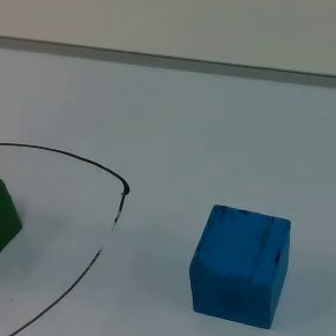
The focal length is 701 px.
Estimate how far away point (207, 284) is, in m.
0.403
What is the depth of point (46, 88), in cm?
56.7
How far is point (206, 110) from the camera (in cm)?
54.9
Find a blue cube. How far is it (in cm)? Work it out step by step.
Position in the image: (241, 266)
Edges: (226, 318), (252, 212)
Size in pixels = √((252 - 226)² + (318 - 212)²) = 109 px
True size ≈ 6.6 cm
Distance = focal length · true size / size in pixels = 701 · 6.6 / 109 = 42.4 cm
